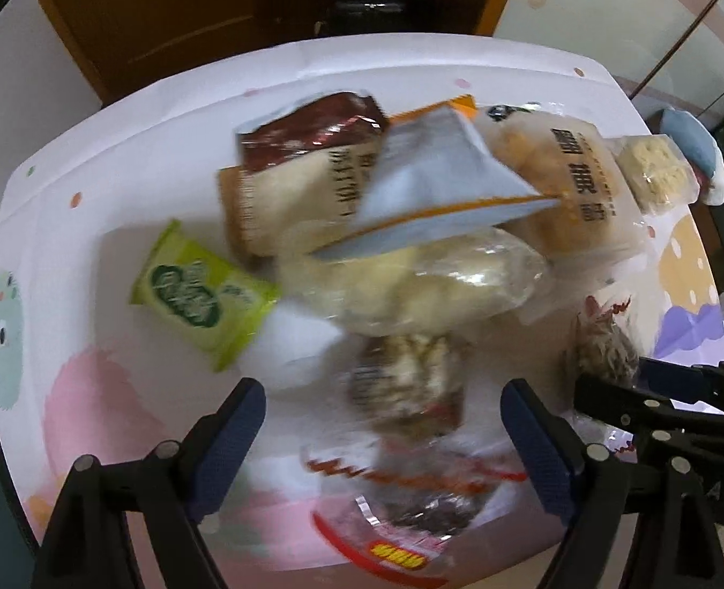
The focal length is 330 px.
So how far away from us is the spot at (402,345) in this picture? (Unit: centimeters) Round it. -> 12
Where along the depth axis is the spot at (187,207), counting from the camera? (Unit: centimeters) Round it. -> 17
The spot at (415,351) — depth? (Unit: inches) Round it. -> 5
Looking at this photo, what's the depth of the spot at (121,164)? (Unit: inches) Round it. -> 7
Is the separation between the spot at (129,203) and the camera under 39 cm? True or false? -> True.
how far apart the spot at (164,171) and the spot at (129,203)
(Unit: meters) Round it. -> 0.03
